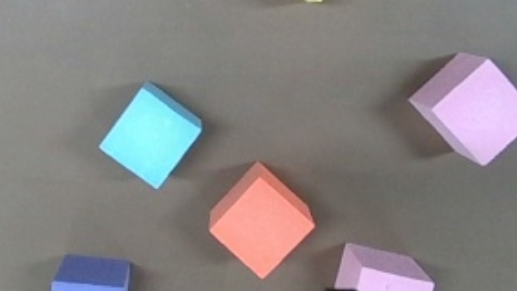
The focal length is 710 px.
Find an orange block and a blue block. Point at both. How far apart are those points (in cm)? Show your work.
Orange block: pixel (258, 222), depth ≈ 57.0 cm
Blue block: pixel (154, 134), depth ≈ 57.1 cm
Difference across the image ≈ 11.0 cm
Depth difference = 57.1 − 57.0 = 0.1 cm
Total distance = √(difference across the image² + depth difference²) = √(11.0² + 0.1²) = 11.0 cm
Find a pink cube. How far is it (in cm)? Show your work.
Location: (470, 99)
Edges: (441, 71), (508, 144)
Size in the image = √((508 − 441)² + (144 − 71)²) = 99 px
Real size ≈ 7.7 cm
Distance from the camera = focal length × real size / size in the image = 710 × 7.7 / 99 = 55.2 cm
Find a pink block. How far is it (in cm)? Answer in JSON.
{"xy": [393, 282], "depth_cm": 56.9}
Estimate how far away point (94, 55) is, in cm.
62.7
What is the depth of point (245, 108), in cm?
62.5
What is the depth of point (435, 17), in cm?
61.0
